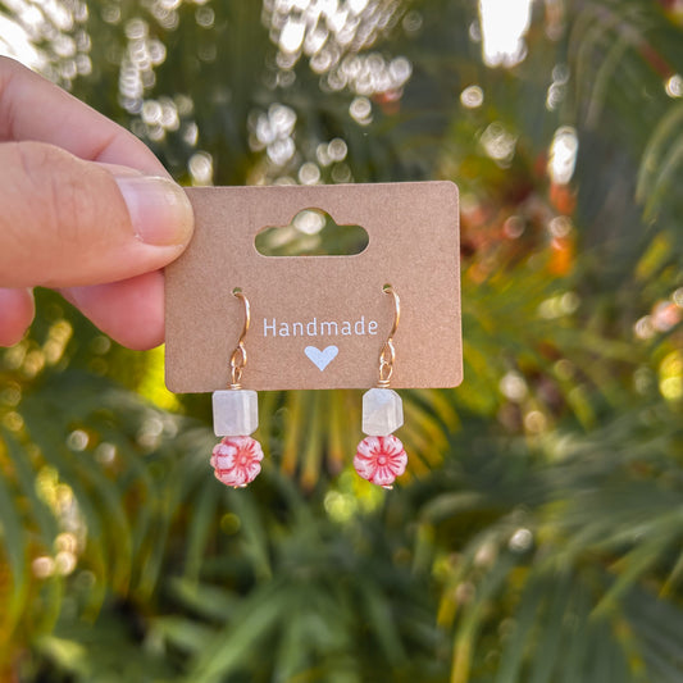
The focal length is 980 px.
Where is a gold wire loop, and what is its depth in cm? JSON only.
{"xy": [388, 344], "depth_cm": 16.5}
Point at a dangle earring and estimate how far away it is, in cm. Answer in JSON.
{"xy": [382, 418], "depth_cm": 16.4}
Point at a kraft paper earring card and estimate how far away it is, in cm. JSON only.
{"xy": [317, 290], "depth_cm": 16.7}
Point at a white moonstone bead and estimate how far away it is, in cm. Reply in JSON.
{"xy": [382, 411], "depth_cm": 16.4}
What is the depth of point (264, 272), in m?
0.167
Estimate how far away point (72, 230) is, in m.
0.155
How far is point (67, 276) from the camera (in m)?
0.162
